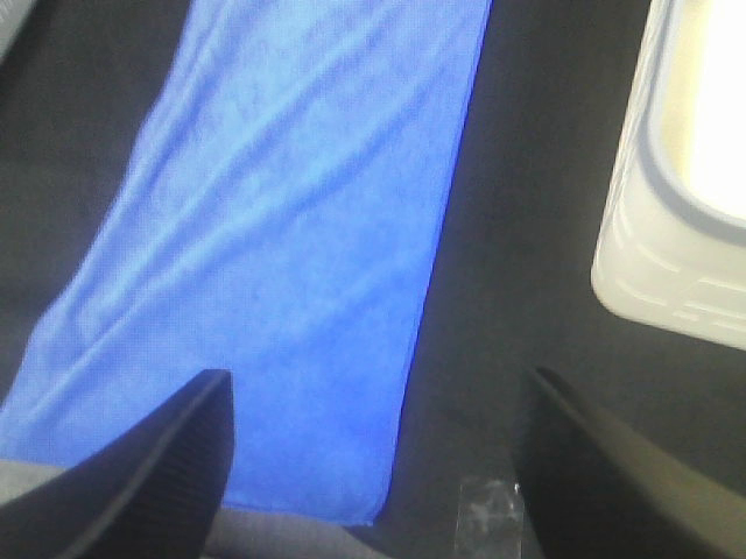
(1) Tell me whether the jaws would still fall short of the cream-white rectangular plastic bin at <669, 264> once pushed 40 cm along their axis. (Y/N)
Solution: N
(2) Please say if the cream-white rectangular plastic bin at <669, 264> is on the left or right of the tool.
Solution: right
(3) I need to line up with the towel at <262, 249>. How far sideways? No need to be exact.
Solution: left by 9 cm
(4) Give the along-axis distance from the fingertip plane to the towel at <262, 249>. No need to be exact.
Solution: ~37 cm
